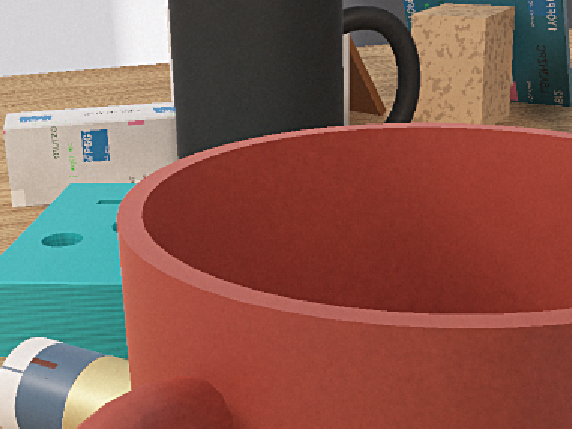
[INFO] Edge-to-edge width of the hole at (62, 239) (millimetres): 14 mm
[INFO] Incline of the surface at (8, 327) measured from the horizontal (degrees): 90°
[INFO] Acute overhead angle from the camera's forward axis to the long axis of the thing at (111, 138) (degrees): 78°
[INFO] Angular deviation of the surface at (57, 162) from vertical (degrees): 0°
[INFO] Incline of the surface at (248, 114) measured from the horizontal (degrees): 90°
